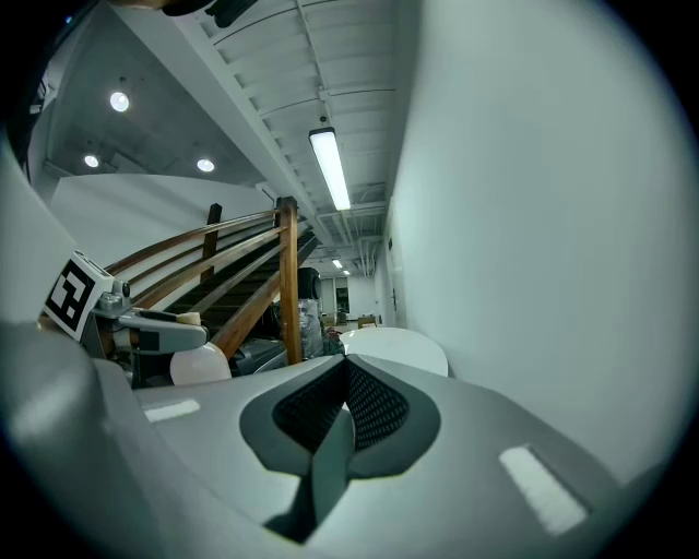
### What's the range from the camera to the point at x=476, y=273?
about 48 cm

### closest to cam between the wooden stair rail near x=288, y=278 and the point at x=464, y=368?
the point at x=464, y=368

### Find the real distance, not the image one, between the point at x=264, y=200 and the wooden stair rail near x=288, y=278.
about 257 cm

